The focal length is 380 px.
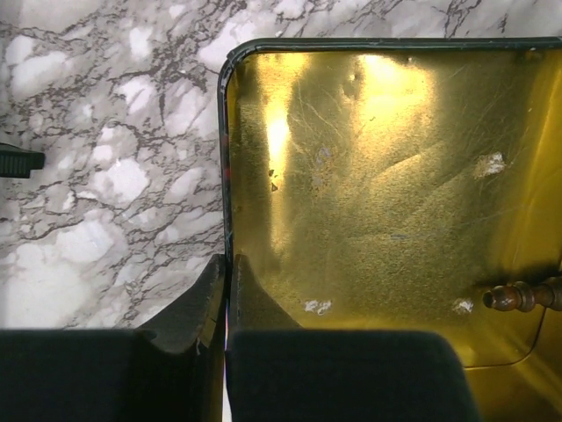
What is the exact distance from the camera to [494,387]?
8.09 inches

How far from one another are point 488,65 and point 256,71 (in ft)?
0.341

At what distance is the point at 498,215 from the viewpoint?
198mm

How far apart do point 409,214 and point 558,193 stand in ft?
0.233

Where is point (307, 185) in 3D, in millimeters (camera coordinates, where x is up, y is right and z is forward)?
(12, 12, 185)

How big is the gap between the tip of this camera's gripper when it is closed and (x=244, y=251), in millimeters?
40

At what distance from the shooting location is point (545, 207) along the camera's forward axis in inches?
7.75

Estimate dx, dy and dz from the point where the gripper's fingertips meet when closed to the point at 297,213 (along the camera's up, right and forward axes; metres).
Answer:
(0.019, 0.027, 0.040)

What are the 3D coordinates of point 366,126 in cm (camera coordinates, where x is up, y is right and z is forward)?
(3.9, 3.9, 18.1)

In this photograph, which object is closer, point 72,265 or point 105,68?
point 105,68

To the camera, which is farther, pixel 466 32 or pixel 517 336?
pixel 517 336

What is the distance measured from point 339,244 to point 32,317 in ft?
0.611

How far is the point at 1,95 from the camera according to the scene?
183 millimetres

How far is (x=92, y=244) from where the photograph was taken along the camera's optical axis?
0.205 m

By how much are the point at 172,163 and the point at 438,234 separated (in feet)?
0.462

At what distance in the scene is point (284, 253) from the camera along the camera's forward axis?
0.192 metres

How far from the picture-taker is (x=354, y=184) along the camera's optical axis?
0.614 ft

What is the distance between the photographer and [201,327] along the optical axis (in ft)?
0.254

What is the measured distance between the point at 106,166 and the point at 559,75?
0.222m

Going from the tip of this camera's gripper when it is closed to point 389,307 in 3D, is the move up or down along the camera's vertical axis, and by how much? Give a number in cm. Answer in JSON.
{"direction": "down", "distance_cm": 3.0}

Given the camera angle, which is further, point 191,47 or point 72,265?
point 72,265

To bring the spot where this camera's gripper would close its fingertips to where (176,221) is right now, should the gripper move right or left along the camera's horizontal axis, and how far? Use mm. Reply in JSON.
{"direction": "left", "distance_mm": 38}

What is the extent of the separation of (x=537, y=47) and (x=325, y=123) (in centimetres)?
8.4

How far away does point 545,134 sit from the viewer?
18.9 centimetres

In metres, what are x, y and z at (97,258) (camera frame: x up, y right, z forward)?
(-0.027, -0.104, 0.207)
